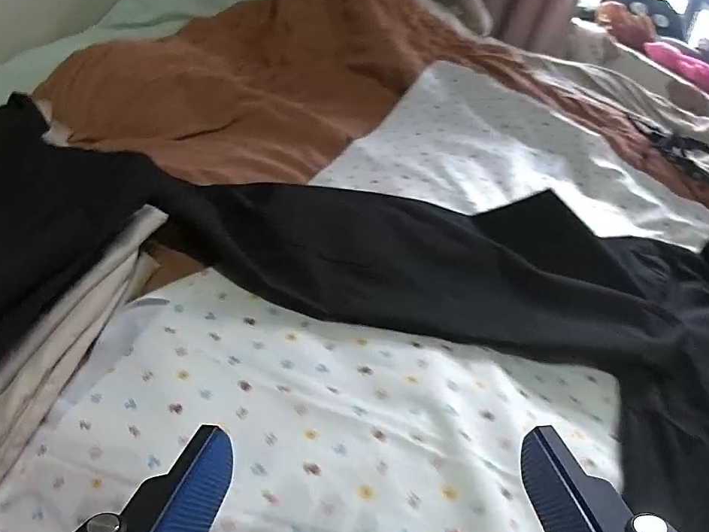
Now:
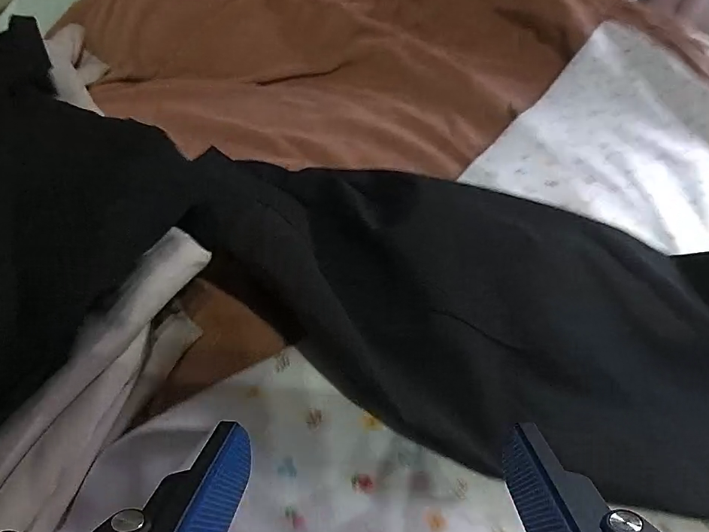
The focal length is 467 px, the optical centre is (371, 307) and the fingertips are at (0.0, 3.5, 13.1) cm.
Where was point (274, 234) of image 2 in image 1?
[196, 214]
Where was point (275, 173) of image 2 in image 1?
[193, 187]
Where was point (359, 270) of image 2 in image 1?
[243, 228]
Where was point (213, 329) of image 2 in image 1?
[166, 263]
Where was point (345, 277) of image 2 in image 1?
[236, 232]
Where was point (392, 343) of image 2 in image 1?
[262, 258]
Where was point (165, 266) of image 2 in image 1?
[145, 219]
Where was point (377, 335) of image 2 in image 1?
[254, 255]
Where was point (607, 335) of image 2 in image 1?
[400, 254]
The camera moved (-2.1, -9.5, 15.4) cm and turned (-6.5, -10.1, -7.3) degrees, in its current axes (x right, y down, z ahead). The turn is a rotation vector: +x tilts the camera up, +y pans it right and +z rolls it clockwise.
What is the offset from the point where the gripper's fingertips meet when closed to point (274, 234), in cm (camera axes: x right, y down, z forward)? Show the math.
Match in image 1: (196, 214)
Lens distortion: too large to triangulate
Depth by eye ≈ 17.6 cm
Right of the camera = (x - centre x) * depth / focal length = (274 - 371) * 17.6 / 467 = -3.7 cm
Down from the camera = (y - centre y) * depth / focal length = (234 - 307) * 17.6 / 467 = -2.8 cm
Offset = (right, down, depth) - fingertips = (-3.7, -2.8, 17.6) - (0.0, 3.5, 13.1) = (-3.7, -6.3, 4.5) cm
Between the fingers? no
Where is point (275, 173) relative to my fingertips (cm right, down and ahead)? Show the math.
Match in image 1: (193, 187)
Lens distortion: too large to triangulate
Depth by eye ≈ 23.9 cm
Right of the camera ≈ -5.1 cm
Down from the camera ≈ -7.2 cm
Offset = (right, down, depth) - fingertips = (-5.1, -7.2, 23.9) - (0.0, 3.5, 13.1) = (-5.1, -10.7, 10.8) cm
Between the fingers? no
